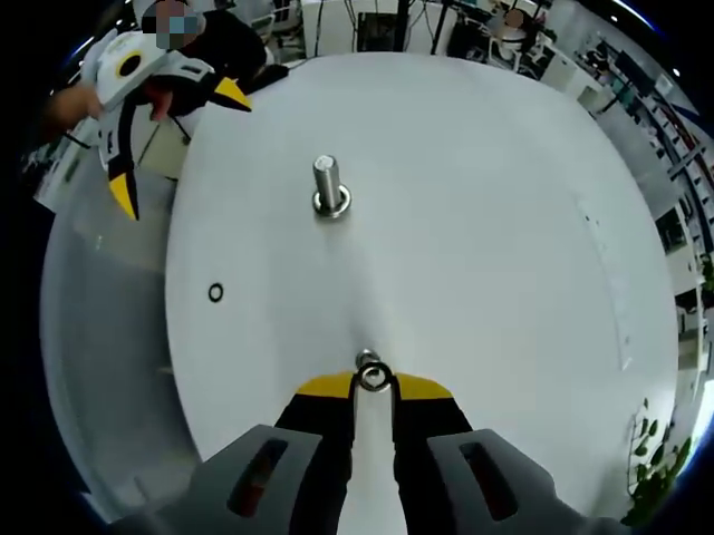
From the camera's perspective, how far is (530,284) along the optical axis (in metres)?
0.21

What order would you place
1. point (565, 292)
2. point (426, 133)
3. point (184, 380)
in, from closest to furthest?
point (184, 380) < point (565, 292) < point (426, 133)

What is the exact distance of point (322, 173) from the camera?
0.16m

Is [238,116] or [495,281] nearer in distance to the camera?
[495,281]

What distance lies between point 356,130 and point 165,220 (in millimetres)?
280

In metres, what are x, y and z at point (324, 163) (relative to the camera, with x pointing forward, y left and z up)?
(0.159, 0.031, 0.081)

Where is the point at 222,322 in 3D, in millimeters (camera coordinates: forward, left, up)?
(187, 133, -46)

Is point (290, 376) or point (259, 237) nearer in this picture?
point (290, 376)

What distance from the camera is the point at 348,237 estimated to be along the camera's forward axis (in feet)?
0.70

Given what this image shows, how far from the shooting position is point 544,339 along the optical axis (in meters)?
0.19

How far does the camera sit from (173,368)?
0.556 ft

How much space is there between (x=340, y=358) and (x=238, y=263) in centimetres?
13.0

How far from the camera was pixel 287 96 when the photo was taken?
0.28 metres

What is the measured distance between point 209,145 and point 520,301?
1.459 ft

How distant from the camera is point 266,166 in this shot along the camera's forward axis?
23.8cm

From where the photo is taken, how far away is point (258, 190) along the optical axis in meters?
0.23

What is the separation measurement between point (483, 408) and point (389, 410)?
0.09m

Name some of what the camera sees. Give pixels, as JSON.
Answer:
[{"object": "small washer", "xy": [374, 378]}]
